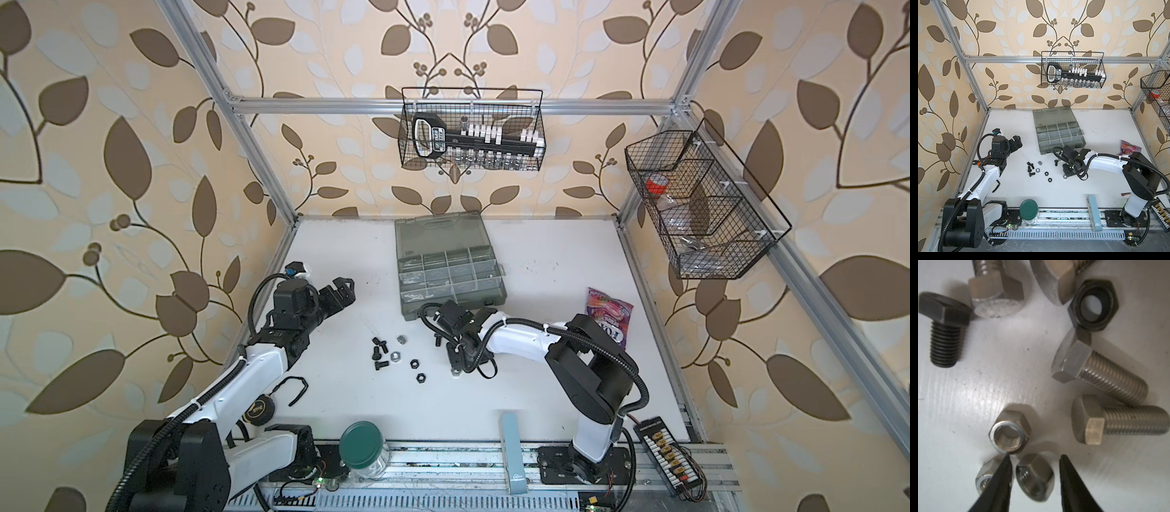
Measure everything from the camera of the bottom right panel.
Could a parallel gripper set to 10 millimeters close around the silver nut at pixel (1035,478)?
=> no
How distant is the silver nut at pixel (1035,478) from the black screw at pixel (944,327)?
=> It's about 98 millimeters.
